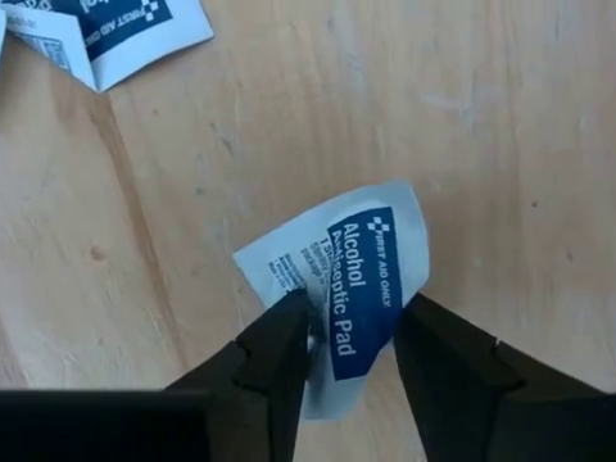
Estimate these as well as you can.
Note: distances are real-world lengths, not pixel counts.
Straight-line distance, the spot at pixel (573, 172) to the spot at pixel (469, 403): 5.0 cm.
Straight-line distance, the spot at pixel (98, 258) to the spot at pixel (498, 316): 8.6 cm.
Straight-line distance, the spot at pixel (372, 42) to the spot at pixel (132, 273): 6.6 cm.
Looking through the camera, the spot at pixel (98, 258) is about 8.7 cm away.
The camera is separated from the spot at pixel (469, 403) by 6.3 cm.
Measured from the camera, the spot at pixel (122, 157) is 8.1 cm away.
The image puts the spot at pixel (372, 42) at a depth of 7.4 cm.
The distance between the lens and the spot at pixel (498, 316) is 9.0 cm.
